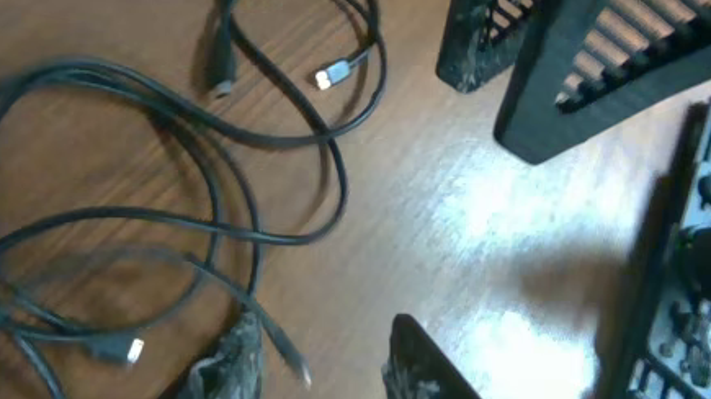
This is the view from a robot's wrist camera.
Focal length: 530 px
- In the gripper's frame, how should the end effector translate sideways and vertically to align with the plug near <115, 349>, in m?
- 0.119 metres left, 0.149 metres down.
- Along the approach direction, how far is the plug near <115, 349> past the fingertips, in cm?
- Roughly 13.8 centimetres.
